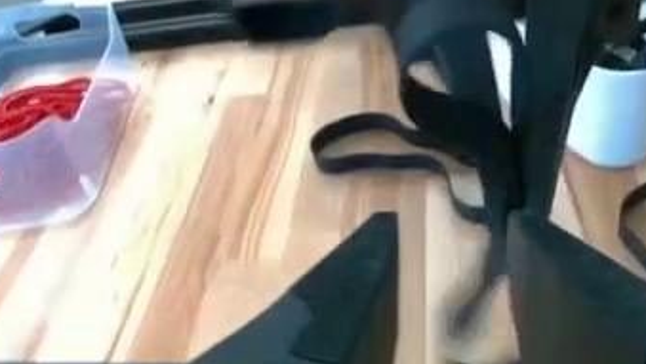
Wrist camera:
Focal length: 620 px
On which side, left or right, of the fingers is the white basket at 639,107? Right, no doubt.
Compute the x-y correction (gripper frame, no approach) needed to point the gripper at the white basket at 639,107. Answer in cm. It's 12.3 cm right and 5.0 cm down in the gripper's frame.
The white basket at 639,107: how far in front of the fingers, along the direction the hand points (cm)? 23.8 cm forward.
